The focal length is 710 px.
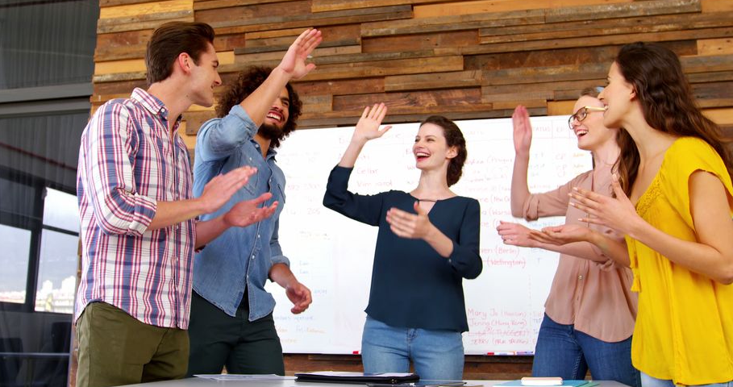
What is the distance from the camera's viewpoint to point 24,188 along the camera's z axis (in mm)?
4295

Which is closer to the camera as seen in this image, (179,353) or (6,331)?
(179,353)

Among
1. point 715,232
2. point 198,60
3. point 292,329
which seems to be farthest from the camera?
point 292,329

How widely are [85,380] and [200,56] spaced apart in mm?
909

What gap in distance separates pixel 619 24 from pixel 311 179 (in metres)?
1.68

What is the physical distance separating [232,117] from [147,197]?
386 mm

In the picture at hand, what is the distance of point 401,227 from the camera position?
207 cm

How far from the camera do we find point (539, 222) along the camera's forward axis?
3.32 m

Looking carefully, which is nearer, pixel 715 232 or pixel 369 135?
pixel 715 232

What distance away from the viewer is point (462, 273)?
2.21m

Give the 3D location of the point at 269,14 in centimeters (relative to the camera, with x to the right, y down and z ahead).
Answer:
(-53, -98, 386)

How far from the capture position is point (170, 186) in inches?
69.5

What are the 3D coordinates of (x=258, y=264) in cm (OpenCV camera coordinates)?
(-33, 22, 214)

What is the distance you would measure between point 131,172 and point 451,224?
1.11m

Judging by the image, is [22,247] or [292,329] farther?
[22,247]

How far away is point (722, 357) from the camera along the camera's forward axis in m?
1.41

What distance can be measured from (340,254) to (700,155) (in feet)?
7.06

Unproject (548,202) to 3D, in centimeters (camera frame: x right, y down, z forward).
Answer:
(64, 3, 252)

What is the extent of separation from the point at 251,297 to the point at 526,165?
108 cm

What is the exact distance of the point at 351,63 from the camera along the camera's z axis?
368 centimetres

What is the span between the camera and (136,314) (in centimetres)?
157

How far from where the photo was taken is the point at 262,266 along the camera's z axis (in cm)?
216

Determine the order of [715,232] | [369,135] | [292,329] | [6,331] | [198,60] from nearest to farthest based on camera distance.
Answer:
1. [715,232]
2. [198,60]
3. [369,135]
4. [292,329]
5. [6,331]
